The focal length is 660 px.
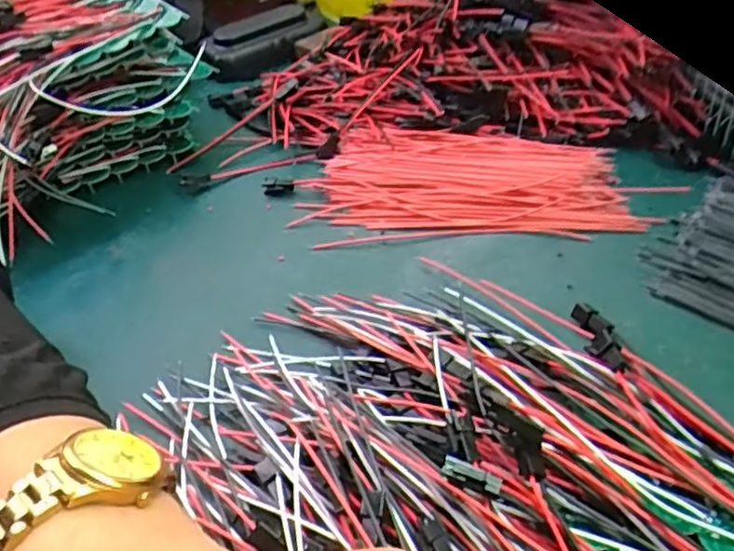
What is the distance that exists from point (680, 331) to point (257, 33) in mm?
392

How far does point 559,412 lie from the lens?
9.12 inches

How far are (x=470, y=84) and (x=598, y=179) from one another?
0.339 feet

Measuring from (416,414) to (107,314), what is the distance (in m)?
0.176

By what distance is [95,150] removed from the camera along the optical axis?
41.2 cm

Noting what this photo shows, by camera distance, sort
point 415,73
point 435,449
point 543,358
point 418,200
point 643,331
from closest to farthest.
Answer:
1. point 435,449
2. point 543,358
3. point 643,331
4. point 418,200
5. point 415,73

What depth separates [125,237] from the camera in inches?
14.74

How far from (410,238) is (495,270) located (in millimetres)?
49

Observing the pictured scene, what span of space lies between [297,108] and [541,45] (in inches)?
6.19

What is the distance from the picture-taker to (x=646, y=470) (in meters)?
0.215

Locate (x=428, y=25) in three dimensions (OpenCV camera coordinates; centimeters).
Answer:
(4.1, -16.7, 44.3)

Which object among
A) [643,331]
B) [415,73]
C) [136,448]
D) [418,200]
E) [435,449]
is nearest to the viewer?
[136,448]

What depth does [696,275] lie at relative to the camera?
293 mm

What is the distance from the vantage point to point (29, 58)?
0.339m

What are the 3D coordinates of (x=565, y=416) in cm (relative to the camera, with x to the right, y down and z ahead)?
(6.9, 4.9, 23.0)

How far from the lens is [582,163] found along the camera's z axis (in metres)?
0.361

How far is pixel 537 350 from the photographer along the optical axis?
9.93 inches

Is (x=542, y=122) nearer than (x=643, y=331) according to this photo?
No

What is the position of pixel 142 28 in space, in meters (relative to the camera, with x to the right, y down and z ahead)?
(-0.133, -0.146, 0.391)

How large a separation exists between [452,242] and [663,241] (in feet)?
0.332

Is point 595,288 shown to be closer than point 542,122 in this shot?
Yes

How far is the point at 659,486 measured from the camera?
0.697ft

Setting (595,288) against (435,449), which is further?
(595,288)
